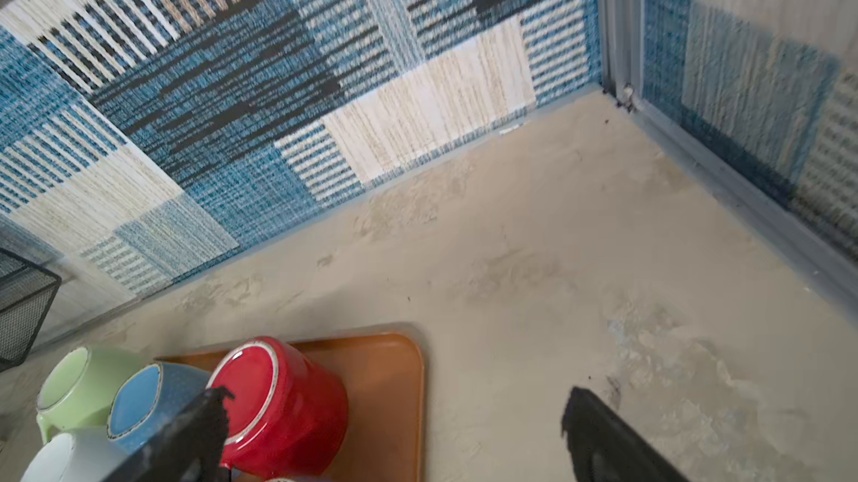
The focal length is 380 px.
Which object has less sideways clearance from the picture's left border, the red mug at pixel (286, 407) or the green mug at pixel (82, 384)? the green mug
For 'the gripper does not have the blue-handled mug at pixel (155, 393) on its ___ side' to be inaccurate in the camera view, which word goes in the blank, left or right? left
If the blue-handled mug at pixel (155, 393) were pushed to the left in the image, would it end up nearer the photo's centre? no
